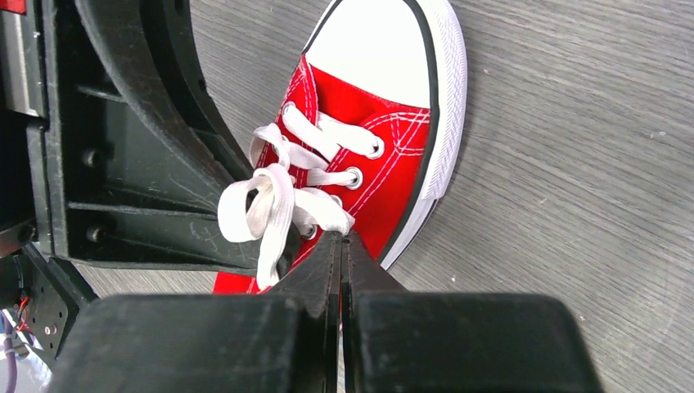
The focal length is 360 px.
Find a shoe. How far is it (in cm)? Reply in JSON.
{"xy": [355, 151], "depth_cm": 15.2}
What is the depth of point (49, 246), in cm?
12.1
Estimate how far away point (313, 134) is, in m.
0.162
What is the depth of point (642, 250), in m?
0.143
